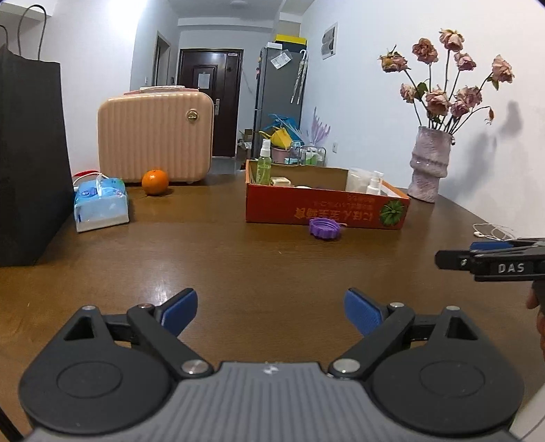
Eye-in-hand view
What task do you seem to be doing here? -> Handling objects on a table
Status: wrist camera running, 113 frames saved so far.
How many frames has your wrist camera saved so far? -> 113 frames
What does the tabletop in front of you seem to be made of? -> Dark brown wood
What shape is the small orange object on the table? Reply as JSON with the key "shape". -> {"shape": "round"}
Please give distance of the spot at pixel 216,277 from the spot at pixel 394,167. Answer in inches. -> 49.4 in
